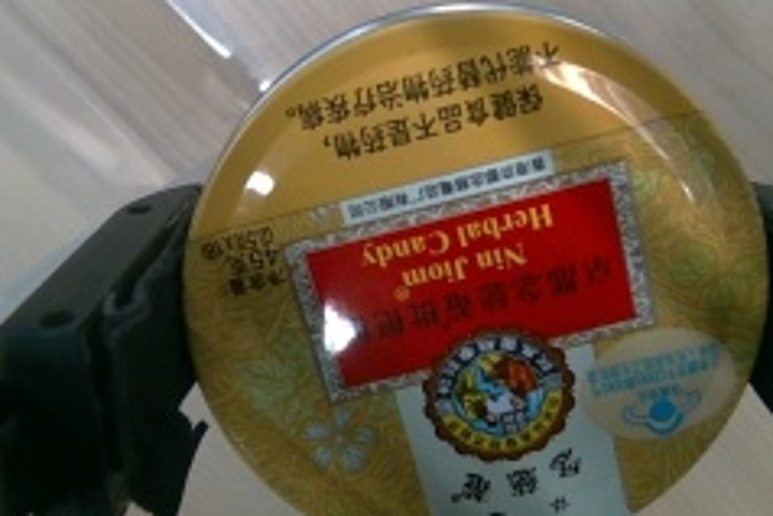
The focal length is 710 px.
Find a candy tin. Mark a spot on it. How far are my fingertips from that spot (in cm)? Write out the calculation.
Where the fingertips would meet: pixel (460, 213), depth ≈ 11.2 cm
Candy tin: pixel (475, 258), depth ≈ 7.6 cm
Forward = object depth - fingertip depth = 7.6 - 11.2 = -3.6 cm
Right of the fingertips ≈ -0.1 cm
Down from the fingertips ≈ 0.3 cm
Distance = √(forward² + right² + down²) = √((-3.6)² + (-0.1)² + 0.3²) = 3.6 cm
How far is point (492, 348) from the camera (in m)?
0.078
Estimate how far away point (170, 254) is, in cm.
8.1
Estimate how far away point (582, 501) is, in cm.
8.1
